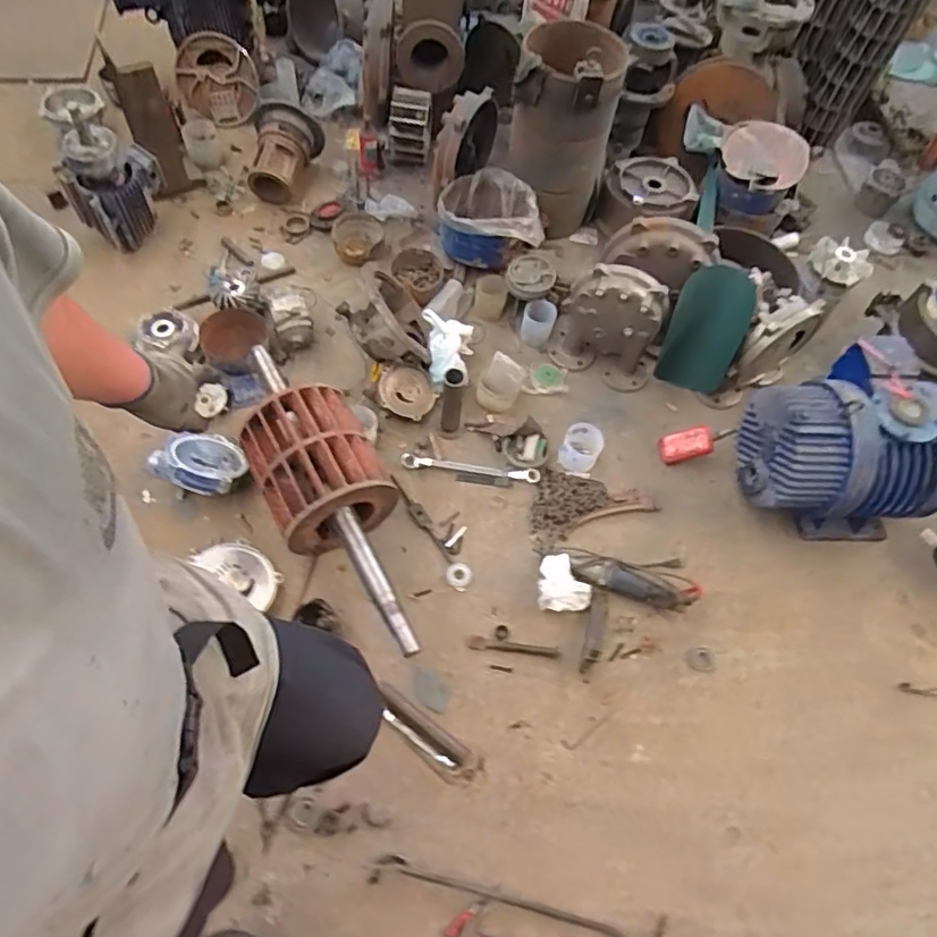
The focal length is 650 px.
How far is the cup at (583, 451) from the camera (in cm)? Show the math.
Opposite edges: (580, 422), (580, 474)
Actual size across the view: about 14.2 cm
Size in pixels = 474 - 422 = 52 px
Depth = focal length * actual size / size in pixels = 650 * 14.2 / 52 = 177.5 cm
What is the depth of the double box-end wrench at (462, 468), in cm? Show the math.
Opposite edges: (401, 460), (541, 477)
Actual size across the view: about 38.2 cm
Size in pixels = sqrt((541 - 401)^2 + (477 - 460)^2) = 141 px
Depth = focal length * actual size / size in pixels = 650 * 38.2 / 141 = 176.1 cm
